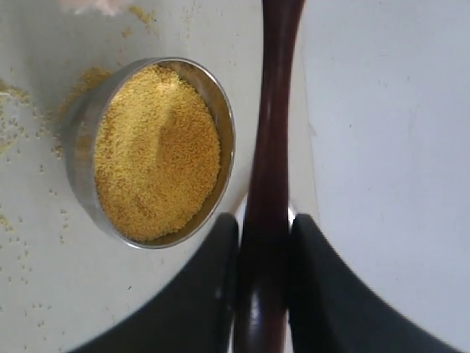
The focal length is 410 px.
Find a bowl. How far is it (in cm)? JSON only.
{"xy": [82, 118], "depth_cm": 26.5}
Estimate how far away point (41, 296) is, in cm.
29.9
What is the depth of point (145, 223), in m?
0.30
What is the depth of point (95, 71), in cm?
31.8
